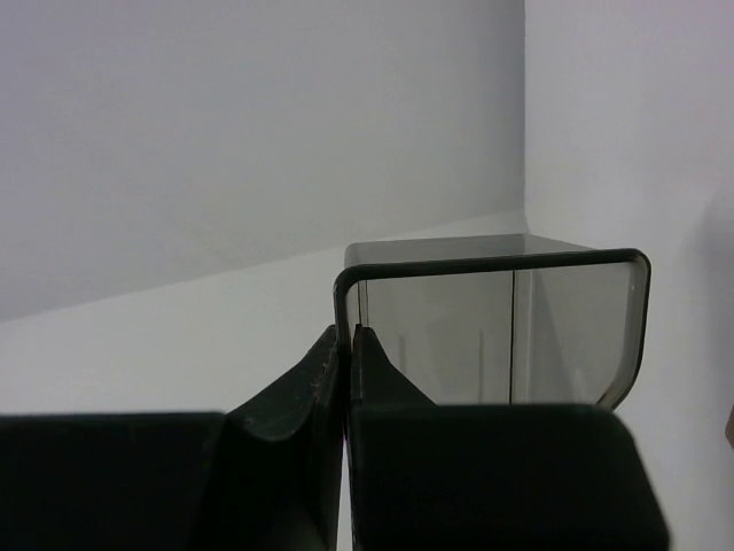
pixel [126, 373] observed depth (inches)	29.5
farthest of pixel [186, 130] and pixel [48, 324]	pixel [48, 324]
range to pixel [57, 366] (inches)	28.8
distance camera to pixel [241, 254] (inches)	30.0
